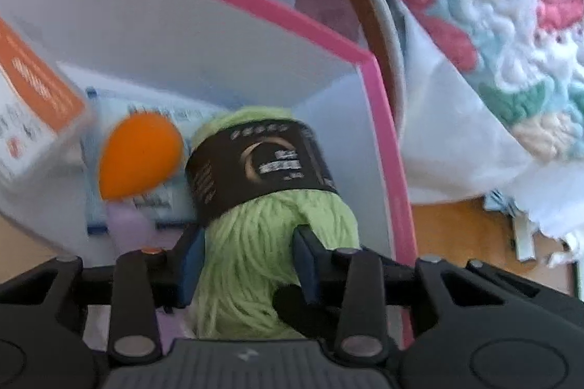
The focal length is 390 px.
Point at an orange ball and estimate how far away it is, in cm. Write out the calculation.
Position in the image: (142, 154)
Edge pixels: (99, 163), (182, 142)
Size in the image = √((182 - 99)² + (163 - 142)²) = 86 px
Actual size ≈ 4.3 cm
Depth = focal length × actual size / size in the image = 390 × 4.3 / 86 = 19.5 cm
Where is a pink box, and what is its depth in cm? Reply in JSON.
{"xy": [125, 9], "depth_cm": 17.8}
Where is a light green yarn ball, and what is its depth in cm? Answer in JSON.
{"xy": [248, 241], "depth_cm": 14.0}
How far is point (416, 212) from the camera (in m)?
0.405
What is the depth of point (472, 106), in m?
0.247
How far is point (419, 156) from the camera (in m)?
0.291
